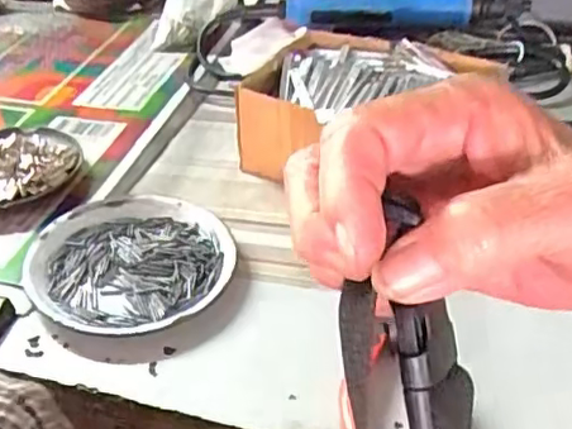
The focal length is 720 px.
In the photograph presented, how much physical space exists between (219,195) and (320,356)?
0.183 m

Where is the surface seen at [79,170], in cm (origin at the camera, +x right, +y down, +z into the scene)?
(-16.0, -3.5, 53.8)

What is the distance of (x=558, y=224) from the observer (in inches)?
7.55

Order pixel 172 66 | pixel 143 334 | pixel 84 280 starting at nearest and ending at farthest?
pixel 143 334, pixel 84 280, pixel 172 66

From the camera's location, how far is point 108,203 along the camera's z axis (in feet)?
1.657

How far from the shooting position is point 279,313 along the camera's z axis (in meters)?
0.433

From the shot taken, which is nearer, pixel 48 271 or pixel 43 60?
pixel 48 271

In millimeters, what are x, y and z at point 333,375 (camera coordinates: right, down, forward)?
(25, 86, 391)

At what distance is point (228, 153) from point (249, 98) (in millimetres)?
81

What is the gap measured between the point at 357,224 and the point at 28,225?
370mm

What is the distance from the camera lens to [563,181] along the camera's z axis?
196 millimetres

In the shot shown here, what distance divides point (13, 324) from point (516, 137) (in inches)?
12.91

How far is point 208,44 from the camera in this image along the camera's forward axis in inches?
29.24

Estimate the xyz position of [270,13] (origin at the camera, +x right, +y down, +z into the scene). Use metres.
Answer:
(-0.017, -0.194, 0.706)

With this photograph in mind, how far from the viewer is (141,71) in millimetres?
701

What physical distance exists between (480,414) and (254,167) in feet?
0.841

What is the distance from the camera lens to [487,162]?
214mm

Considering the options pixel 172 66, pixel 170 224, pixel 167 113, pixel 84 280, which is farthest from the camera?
pixel 172 66

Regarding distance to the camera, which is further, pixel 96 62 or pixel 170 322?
pixel 96 62

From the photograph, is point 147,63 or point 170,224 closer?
point 170,224

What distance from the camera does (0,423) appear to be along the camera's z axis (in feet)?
0.913

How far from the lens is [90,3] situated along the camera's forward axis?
827mm
